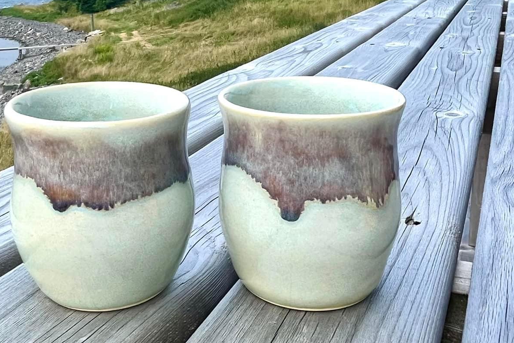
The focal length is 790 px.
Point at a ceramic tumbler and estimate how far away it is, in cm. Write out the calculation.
Pixel: (311, 187)
Edges: (308, 76), (311, 309)
Size in pixels = √((311 - 308)² + (309 - 76)²) = 233 px
Physical size ≈ 9.8 cm
Distance from the camera = focal length · physical size / size in pixels = 790 · 9.8 / 233 = 33.2 cm
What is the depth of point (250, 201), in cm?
33.7
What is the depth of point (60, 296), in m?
0.341
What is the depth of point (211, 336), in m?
0.328
